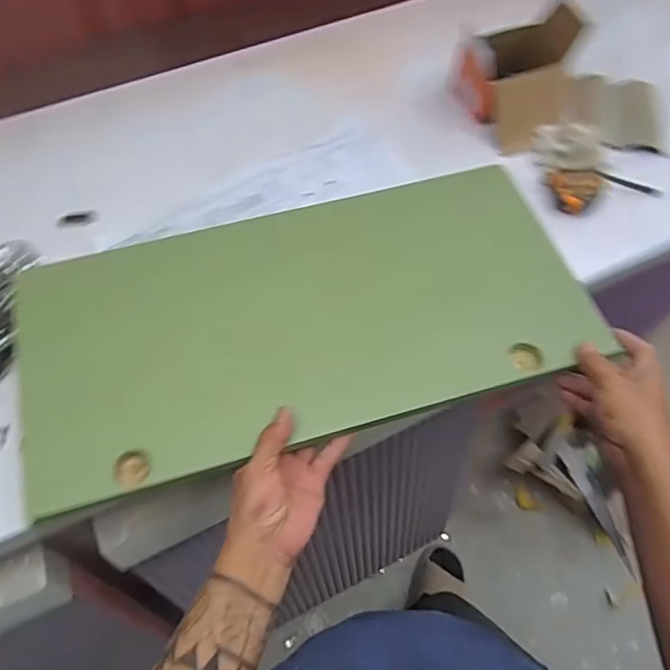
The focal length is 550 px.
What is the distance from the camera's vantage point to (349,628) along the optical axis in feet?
1.586

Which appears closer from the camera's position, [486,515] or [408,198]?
[408,198]

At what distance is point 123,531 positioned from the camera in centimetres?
68.8

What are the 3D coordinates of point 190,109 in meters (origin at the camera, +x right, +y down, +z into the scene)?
(-0.204, -0.317, 0.797)

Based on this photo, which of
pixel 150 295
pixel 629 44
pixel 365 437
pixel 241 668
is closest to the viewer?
pixel 241 668

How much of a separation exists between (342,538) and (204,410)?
69.5 cm

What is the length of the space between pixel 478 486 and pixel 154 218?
1090 millimetres

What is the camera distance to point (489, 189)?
0.734 meters

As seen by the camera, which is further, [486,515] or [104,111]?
[486,515]

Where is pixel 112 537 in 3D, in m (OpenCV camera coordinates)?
(-0.278, 0.253, 0.679)

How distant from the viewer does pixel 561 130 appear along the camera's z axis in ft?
2.580

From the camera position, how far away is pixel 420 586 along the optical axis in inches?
52.28

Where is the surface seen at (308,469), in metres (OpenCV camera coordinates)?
(-0.026, 0.132, 0.538)

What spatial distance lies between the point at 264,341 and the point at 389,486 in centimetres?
67.7

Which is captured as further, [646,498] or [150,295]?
[150,295]

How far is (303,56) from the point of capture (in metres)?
0.804

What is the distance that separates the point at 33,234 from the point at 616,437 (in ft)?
2.408

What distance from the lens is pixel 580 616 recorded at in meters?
1.321

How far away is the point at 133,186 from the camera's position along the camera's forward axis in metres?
0.770

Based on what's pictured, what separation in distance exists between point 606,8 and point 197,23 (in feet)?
6.410

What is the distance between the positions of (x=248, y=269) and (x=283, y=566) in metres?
0.456

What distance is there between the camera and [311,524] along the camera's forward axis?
49.7 cm

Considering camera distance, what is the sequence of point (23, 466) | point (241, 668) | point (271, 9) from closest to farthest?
point (241, 668) → point (23, 466) → point (271, 9)
